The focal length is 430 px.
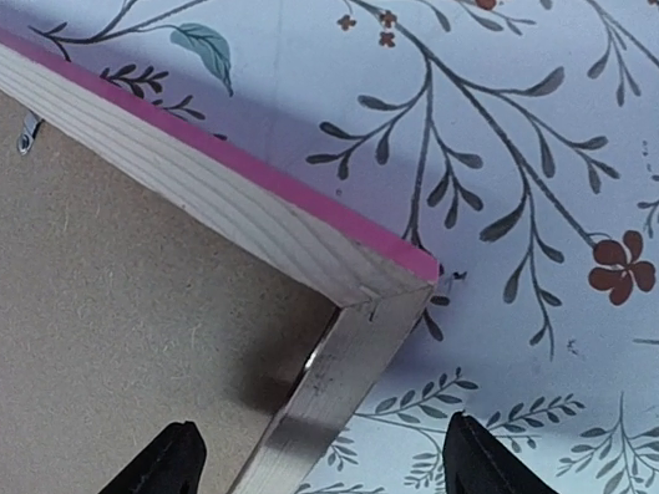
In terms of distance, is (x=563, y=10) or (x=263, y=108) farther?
(x=263, y=108)

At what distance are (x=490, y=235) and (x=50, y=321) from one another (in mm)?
149

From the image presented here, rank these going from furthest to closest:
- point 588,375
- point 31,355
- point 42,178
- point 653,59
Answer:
point 31,355 → point 42,178 → point 588,375 → point 653,59

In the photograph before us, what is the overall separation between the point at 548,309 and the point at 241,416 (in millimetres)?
90

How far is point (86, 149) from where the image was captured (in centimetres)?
11.3

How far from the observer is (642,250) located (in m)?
0.084

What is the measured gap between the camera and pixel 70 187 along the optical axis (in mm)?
118

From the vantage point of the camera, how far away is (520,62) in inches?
3.27

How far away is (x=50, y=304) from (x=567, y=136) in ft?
0.554

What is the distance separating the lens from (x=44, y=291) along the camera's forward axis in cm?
13.1

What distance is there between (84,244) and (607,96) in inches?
5.99

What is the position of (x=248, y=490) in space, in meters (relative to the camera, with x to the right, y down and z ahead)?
(-0.024, 0.076, 0.115)

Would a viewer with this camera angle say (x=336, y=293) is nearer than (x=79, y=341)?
Yes

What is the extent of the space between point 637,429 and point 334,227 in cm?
10.4

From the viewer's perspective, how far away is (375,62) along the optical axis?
9.2 centimetres

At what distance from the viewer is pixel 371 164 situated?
98 millimetres

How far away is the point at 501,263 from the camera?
95 millimetres

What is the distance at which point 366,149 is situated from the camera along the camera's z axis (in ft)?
0.320

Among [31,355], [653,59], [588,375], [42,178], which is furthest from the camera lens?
[31,355]

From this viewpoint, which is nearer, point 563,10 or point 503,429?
point 563,10

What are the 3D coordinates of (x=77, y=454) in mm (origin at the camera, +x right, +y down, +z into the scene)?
(-109, 93, 149)

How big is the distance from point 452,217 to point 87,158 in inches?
4.17

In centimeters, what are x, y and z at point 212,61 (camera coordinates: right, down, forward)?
(-3.1, -4.9, 10.3)
